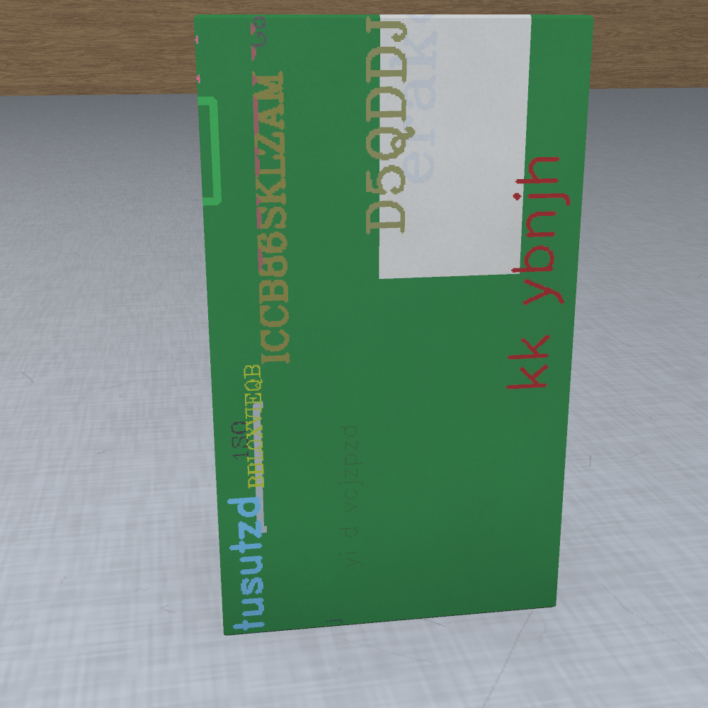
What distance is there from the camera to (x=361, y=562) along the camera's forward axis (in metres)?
0.26

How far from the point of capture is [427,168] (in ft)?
0.77

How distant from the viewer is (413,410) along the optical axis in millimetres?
253

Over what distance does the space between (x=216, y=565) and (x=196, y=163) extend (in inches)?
42.76

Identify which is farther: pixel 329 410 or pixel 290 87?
pixel 329 410

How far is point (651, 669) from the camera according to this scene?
0.822 feet

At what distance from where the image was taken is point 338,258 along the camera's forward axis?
239mm

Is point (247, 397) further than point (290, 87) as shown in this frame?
Yes

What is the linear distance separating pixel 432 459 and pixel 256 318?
6.0 cm

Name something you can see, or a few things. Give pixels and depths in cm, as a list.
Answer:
- box (390, 308): 24.4 cm

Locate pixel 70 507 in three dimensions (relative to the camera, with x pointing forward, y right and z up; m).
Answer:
(0.339, -0.097, -0.052)

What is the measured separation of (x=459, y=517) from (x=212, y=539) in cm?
9.1

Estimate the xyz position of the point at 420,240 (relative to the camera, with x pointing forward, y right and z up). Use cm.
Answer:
(24.1, 1.6, 2.7)

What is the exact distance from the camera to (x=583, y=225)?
865 mm

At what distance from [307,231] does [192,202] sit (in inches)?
31.13

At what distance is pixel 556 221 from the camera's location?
244 mm

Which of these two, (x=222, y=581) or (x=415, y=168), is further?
(x=222, y=581)

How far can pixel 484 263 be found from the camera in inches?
9.63
